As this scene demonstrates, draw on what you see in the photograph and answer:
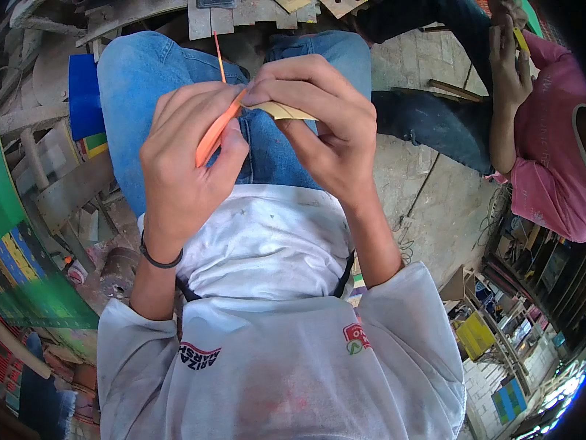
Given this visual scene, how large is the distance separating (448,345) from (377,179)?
92.1 centimetres

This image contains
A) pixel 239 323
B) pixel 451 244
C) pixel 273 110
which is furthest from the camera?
pixel 451 244

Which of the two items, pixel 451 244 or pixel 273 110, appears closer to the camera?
pixel 273 110

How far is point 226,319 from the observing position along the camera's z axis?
0.249 metres

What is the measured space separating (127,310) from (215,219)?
17.2 cm

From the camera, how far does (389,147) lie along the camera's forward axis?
0.932 m

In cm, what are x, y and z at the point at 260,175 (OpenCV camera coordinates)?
(-4.1, -5.6, 27.8)

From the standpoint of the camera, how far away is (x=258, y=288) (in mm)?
271

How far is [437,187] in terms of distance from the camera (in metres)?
1.129

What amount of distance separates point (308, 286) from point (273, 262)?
57 millimetres

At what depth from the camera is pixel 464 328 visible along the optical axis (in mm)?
1431

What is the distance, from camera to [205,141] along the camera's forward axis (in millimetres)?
118

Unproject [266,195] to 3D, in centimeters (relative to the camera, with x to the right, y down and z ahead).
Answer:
(-3.4, -3.1, 28.2)

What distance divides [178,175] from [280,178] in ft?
0.596

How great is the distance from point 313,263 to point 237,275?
0.105 meters

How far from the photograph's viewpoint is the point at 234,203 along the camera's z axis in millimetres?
264

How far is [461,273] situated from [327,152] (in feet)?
7.702

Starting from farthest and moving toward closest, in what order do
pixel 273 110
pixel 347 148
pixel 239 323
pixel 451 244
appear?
pixel 451 244 > pixel 239 323 > pixel 347 148 > pixel 273 110

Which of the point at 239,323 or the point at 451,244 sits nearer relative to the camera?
the point at 239,323

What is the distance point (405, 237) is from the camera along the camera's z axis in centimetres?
127.2

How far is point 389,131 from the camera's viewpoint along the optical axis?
459mm

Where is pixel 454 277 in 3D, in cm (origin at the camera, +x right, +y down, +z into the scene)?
(169.3, 57.3, 183.8)
